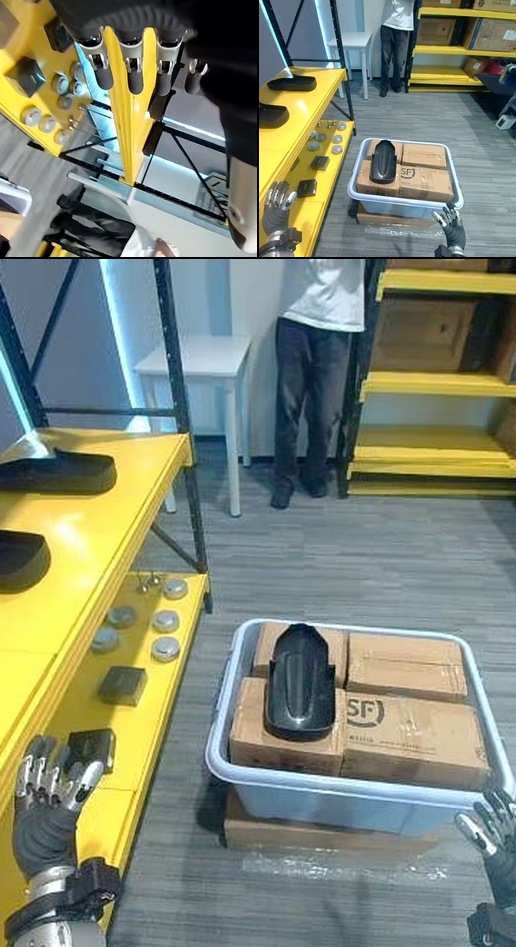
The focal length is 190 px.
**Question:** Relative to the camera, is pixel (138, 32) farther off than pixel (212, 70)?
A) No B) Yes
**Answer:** B)

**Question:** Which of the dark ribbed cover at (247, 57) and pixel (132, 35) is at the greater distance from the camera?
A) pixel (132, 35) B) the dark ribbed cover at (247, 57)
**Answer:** A)

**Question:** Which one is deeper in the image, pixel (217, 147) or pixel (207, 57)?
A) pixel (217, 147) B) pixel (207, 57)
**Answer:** A)

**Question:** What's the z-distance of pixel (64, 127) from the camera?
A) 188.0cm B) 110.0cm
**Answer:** B)

